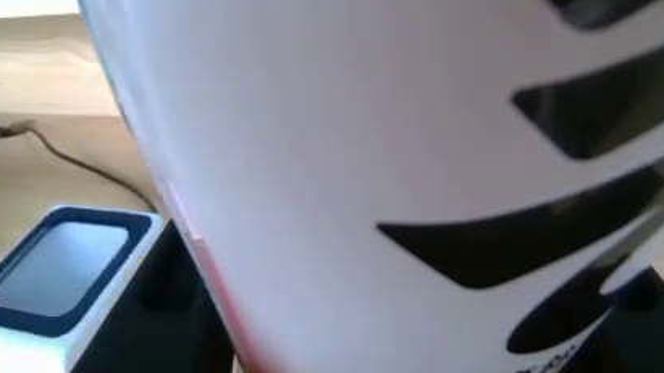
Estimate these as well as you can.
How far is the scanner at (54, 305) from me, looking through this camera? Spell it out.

two hundred eighty-five millimetres

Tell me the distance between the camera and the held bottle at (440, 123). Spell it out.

forty-three millimetres

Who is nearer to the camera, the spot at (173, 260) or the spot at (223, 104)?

the spot at (223, 104)

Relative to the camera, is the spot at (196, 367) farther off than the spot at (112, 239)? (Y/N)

N

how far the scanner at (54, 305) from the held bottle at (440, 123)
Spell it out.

two hundred ninety-six millimetres

